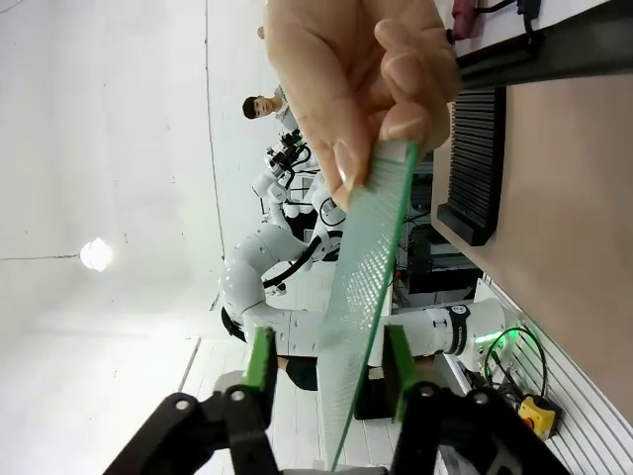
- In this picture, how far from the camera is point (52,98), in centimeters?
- 382.0 centimeters
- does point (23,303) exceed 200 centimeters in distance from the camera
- yes
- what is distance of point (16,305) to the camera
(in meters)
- 4.086 meters
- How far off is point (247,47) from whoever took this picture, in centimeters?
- 417.7 centimeters
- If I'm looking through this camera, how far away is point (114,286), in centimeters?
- 516.2 centimeters
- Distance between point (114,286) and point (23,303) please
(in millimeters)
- 1659 millimeters
